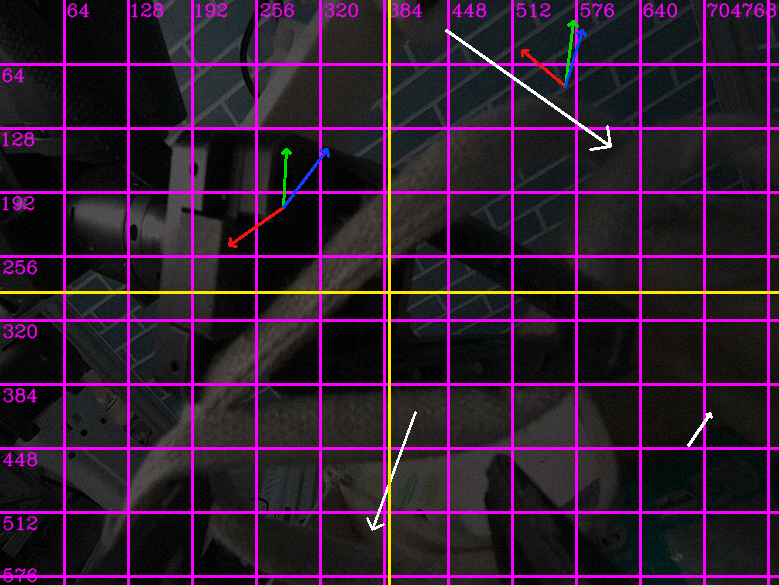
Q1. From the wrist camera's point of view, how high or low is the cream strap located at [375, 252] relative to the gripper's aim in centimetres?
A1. 5.2 up

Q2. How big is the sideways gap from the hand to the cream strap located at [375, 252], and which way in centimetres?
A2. 0.9 right

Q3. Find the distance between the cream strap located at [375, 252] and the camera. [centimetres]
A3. 8.0

